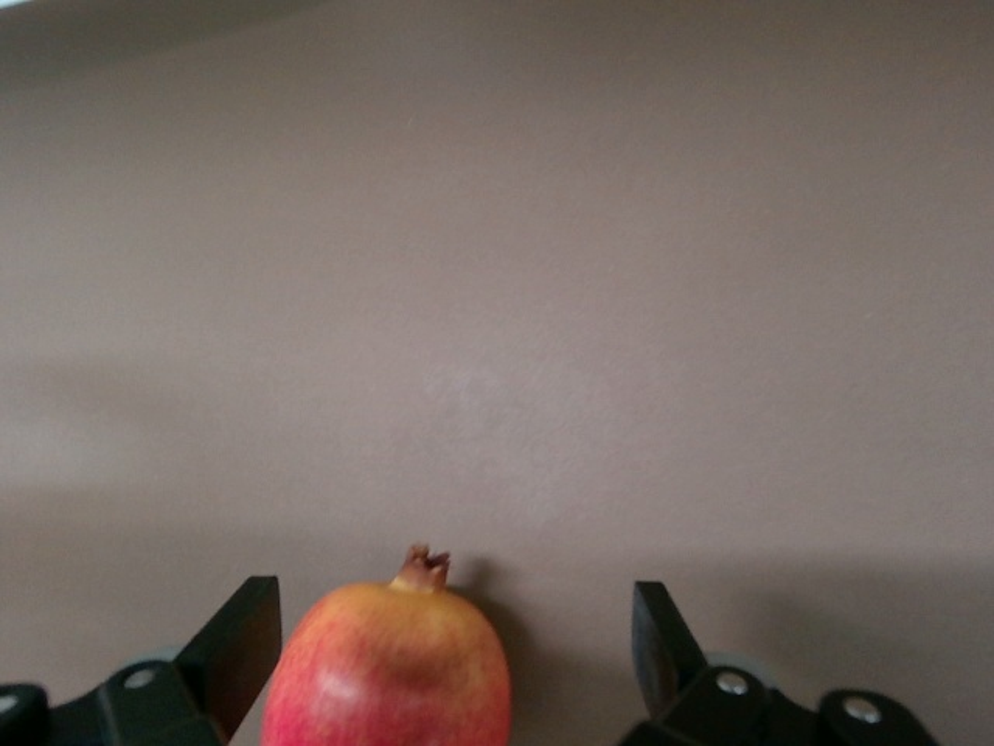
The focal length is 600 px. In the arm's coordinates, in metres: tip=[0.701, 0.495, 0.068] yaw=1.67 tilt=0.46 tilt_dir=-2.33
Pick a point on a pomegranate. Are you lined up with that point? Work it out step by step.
Pomegranate: pixel (392, 669)
Spot straight below the gripper: (525, 571)
Offset right in the image ≈ -0.021 m
Offset up in the image ≈ -0.022 m
Image right, in the arm's axes = (cos(yaw), sin(yaw)) = (cos(1.67), sin(1.67)) = (-0.099, 0.995)
Image up, in the arm's axes = (-sin(yaw), cos(yaw)) = (-0.995, -0.099)
Move = offset right × image right + offset up × image up = -0.021 × (-0.099, 0.995) + (-0.022) × (-0.995, -0.099) = (0.024, -0.019) m
Goal = tip + move = (0.701, 0.495) + (0.024, -0.019) = (0.725, 0.476) m
Distance to move = √(0.024² + (-0.019)²) = 0.031 m
Lined up (within 0.02 m)? 0.031 ≥ 0.02, so no
